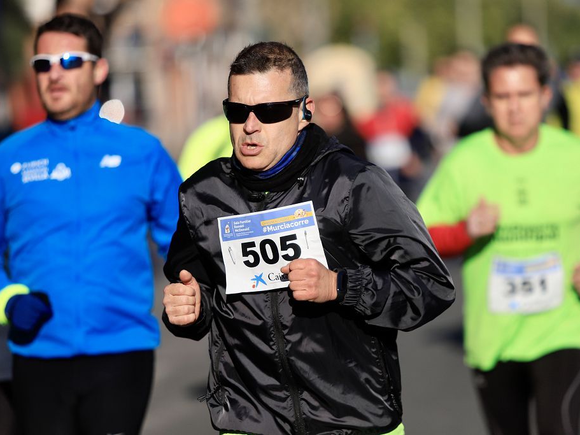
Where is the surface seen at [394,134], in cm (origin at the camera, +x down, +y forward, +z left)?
(-134, 3397, -167)

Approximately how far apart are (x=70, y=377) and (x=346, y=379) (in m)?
2.16

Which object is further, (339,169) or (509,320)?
(509,320)

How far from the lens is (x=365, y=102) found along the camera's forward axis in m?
56.5

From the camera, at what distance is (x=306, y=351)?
631 cm

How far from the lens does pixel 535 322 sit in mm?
9448

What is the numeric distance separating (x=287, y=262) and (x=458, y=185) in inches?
139

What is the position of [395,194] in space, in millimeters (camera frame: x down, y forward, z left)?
(-69, 6376, -316)

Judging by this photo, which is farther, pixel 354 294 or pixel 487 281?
pixel 487 281

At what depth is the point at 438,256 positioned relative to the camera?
630cm

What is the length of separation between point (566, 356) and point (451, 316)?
36.2ft

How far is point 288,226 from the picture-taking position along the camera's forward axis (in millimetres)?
6316

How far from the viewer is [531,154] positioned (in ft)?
32.0

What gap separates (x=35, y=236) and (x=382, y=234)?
251 cm

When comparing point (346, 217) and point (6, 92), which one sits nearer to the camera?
point (346, 217)

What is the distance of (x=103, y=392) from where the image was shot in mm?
8232

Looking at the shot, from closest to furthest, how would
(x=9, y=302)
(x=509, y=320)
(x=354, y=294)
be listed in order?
1. (x=354, y=294)
2. (x=9, y=302)
3. (x=509, y=320)

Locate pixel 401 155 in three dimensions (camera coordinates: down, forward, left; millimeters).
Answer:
(-969, 33286, -1749)

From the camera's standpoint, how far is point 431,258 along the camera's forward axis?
6.25 metres

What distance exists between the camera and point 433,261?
246 inches

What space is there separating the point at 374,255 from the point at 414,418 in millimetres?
7048

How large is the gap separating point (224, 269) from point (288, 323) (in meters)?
0.35

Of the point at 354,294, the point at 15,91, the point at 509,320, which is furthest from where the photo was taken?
the point at 15,91
